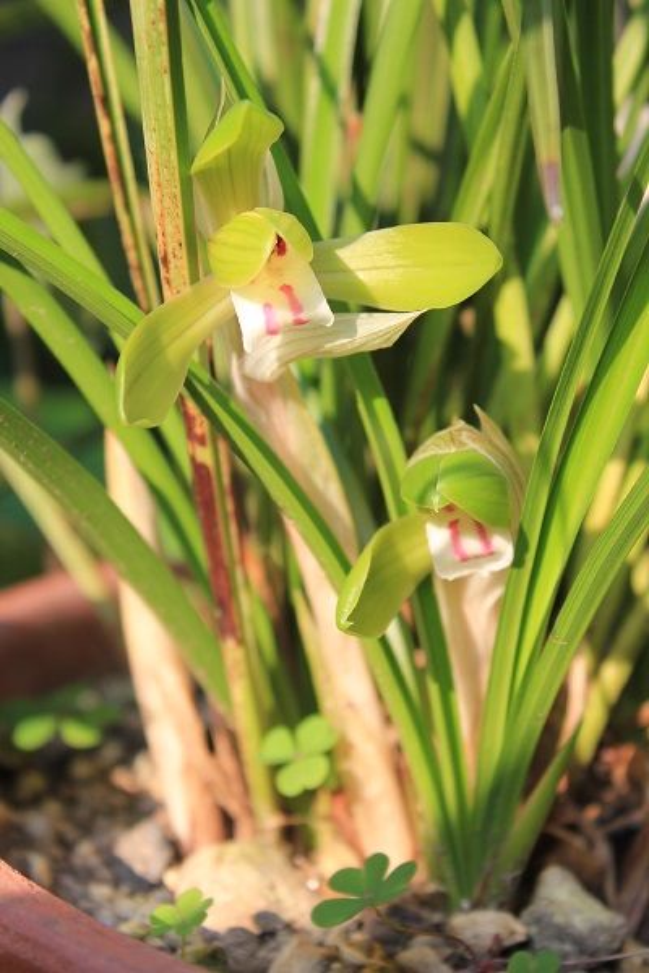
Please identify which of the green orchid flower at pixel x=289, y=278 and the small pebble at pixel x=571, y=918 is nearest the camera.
In the depth comparison of the green orchid flower at pixel x=289, y=278 and the small pebble at pixel x=571, y=918, the closer one is the green orchid flower.
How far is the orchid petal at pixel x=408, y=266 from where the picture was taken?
From where the picture was taken, the orchid petal at pixel x=408, y=266 is about 26.8cm away.
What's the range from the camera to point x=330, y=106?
Looking through the camera, point x=330, y=106 is about 30.9cm away.
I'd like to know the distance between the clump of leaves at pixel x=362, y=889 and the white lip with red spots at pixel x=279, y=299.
A straight line from the clump of leaves at pixel x=362, y=889 to the white lip with red spots at pixel x=279, y=299 would be 9.2cm long.
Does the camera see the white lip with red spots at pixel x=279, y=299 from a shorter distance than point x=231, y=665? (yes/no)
Yes
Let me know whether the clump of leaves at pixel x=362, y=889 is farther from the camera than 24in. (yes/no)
No
